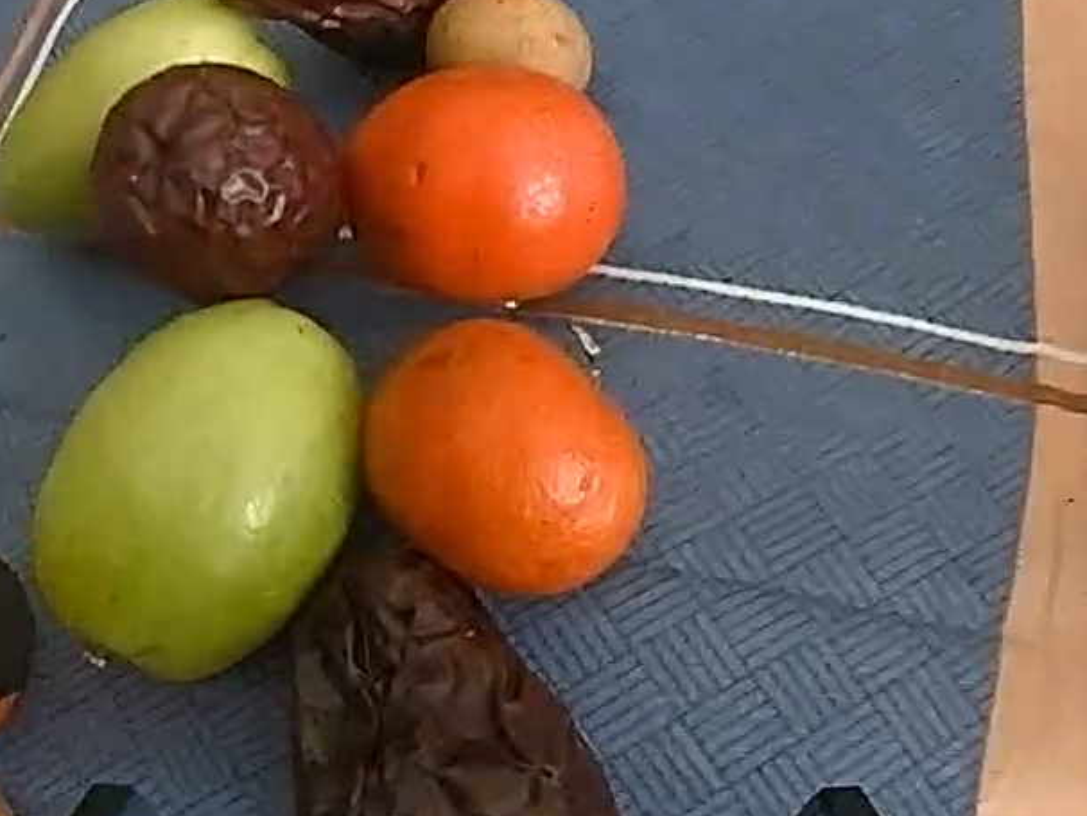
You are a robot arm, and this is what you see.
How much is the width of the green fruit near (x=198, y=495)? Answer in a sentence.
That'd be about 37 mm.
